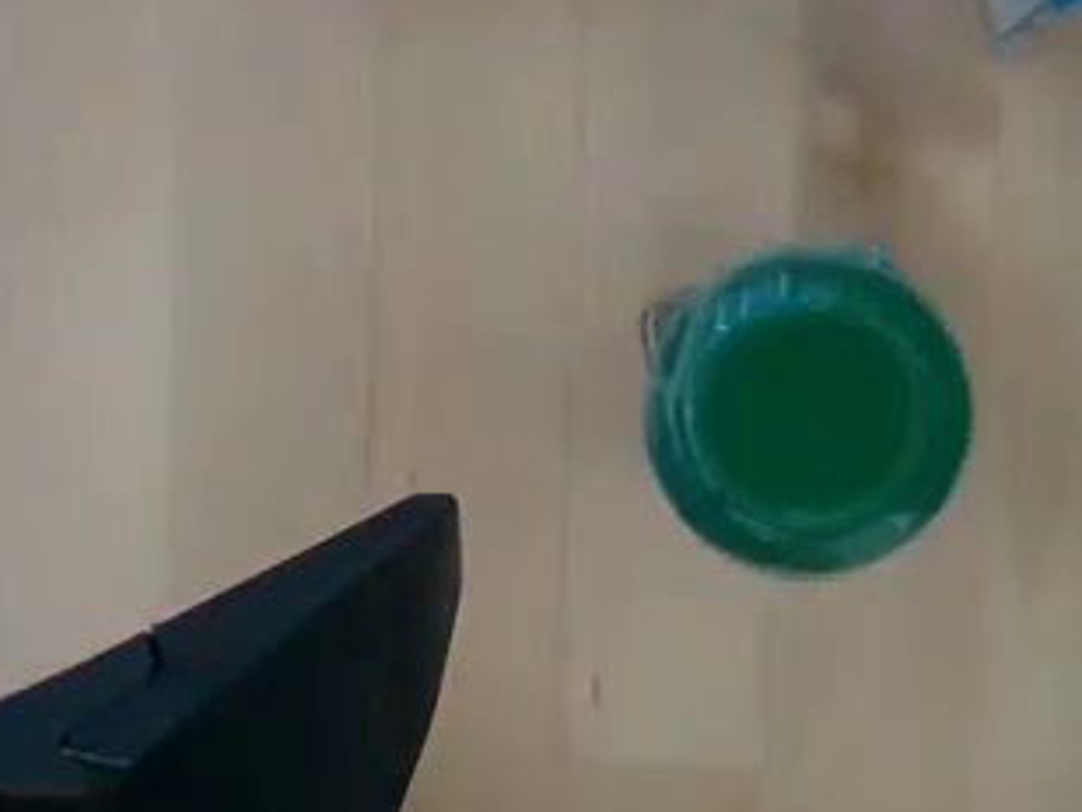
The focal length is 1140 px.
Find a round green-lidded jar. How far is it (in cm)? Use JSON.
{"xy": [810, 379], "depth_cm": 15.1}
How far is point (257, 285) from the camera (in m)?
0.260
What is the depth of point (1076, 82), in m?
0.255
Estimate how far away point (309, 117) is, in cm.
25.8
